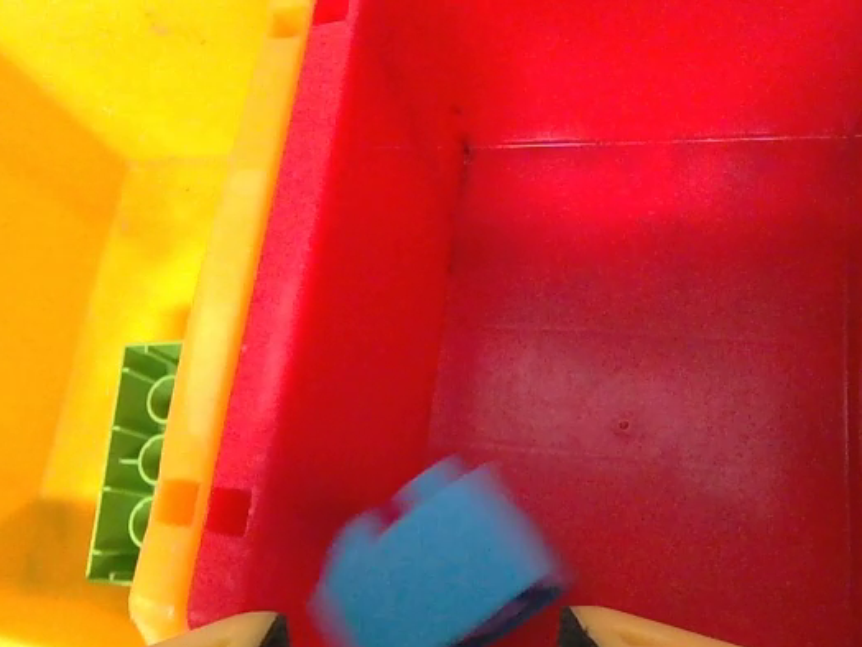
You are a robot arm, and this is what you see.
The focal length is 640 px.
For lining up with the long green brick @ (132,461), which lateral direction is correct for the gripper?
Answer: Left
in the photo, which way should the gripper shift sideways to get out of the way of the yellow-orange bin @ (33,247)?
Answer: Right
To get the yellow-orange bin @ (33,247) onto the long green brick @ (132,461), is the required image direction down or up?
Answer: Down
